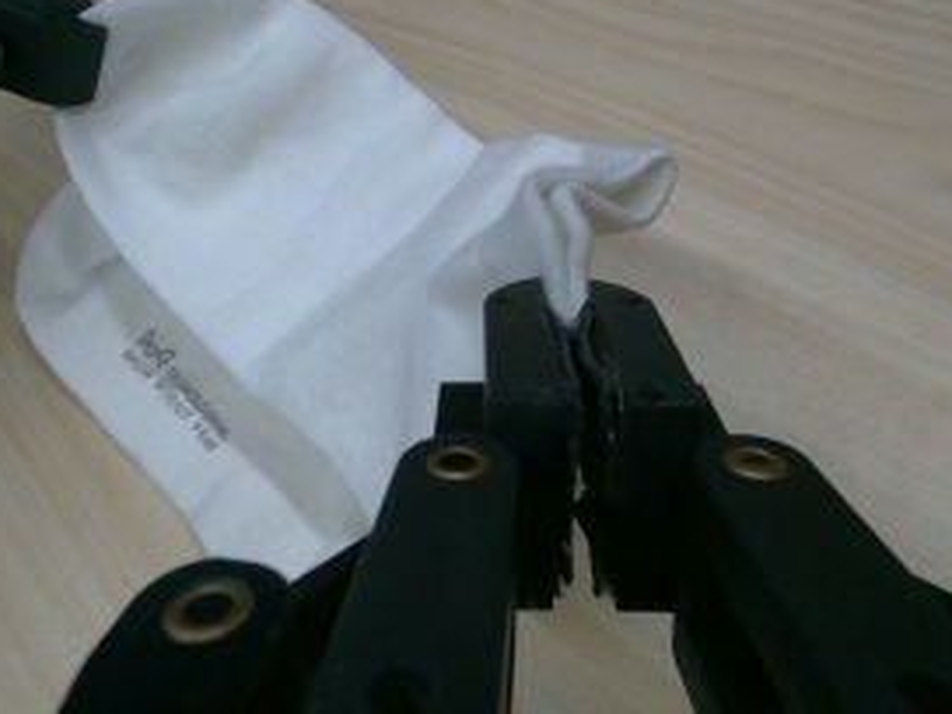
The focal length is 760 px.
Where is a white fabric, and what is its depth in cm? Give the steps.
Position in the image: (281, 232)
Opposite edges: (197, 531), (392, 70)
Size in pixels = √((392 − 197)² + (531 − 70)²) = 501 px
Actual size ≈ 12.1 cm
Depth = focal length × actual size / size in pixels = 760 × 12.1 / 501 = 18.4 cm
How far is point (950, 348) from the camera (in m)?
0.165
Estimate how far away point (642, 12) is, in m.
0.245
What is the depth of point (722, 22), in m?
0.235
